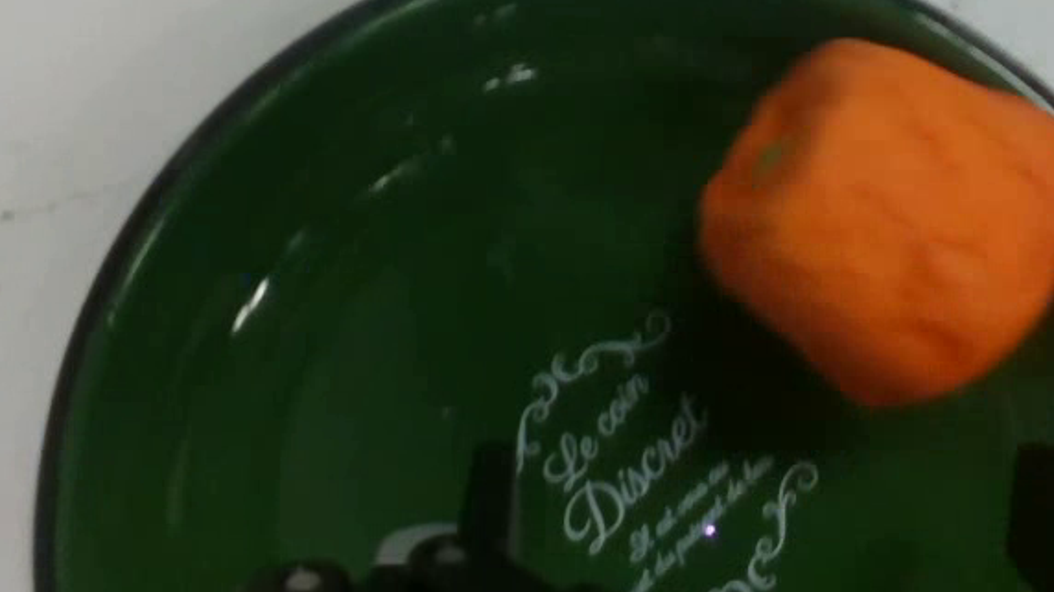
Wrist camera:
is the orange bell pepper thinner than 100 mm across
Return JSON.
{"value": true}

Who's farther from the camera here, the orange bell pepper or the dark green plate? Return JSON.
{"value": "dark green plate"}

